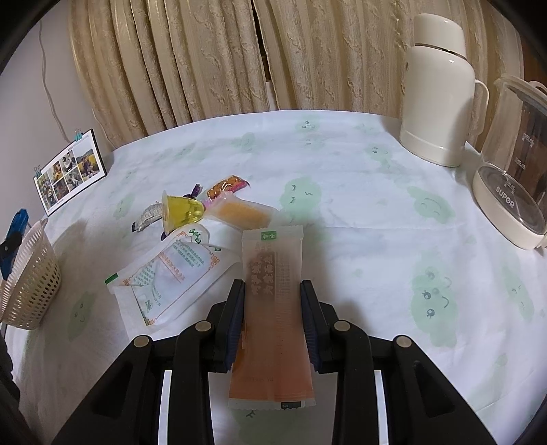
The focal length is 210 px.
- For this image, determine the depth of the cloth-covered table located at (x=359, y=205). Give it in millimeters. Just the number.
= 197
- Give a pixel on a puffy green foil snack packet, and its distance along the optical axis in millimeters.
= Puffy green foil snack packet not visible
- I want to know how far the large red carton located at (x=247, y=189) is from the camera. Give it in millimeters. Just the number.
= Not in frame
- depth of point (x=271, y=394)
Give it in millimeters. Just the number.
= 85
